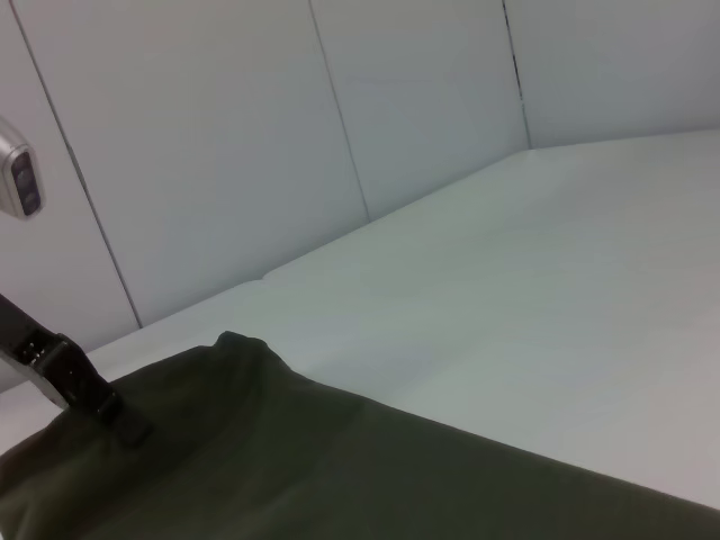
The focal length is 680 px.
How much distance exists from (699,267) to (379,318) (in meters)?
0.272

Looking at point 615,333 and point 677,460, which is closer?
point 677,460

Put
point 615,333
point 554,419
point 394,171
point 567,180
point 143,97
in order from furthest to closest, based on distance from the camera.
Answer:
point 394,171
point 567,180
point 143,97
point 615,333
point 554,419

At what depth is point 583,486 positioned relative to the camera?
0.331 meters

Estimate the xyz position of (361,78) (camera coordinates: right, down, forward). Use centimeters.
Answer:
(-0.7, -29.2, 102.7)

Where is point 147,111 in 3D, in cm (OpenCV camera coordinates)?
(-26.6, -19.6, 83.8)

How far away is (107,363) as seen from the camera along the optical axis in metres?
0.736

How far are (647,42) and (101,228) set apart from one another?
801 millimetres

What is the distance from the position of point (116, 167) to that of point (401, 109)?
0.456 meters

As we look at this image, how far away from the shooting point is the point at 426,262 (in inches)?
30.14

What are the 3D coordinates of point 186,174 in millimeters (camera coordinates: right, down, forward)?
(-230, -125, 874)

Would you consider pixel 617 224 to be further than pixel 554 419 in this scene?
Yes

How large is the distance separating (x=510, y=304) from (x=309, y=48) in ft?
1.823

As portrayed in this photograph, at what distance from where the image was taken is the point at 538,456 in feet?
1.196

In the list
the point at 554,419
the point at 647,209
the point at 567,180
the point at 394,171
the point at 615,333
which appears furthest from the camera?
the point at 394,171

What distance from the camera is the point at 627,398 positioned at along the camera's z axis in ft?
1.302

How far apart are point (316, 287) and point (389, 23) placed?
1.581 feet

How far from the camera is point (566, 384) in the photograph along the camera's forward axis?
1.414 ft

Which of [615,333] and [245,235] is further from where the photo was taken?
[245,235]

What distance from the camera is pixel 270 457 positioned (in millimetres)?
441

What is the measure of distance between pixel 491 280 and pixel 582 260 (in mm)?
85

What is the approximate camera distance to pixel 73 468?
46.8 centimetres

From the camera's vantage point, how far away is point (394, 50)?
105.8 cm
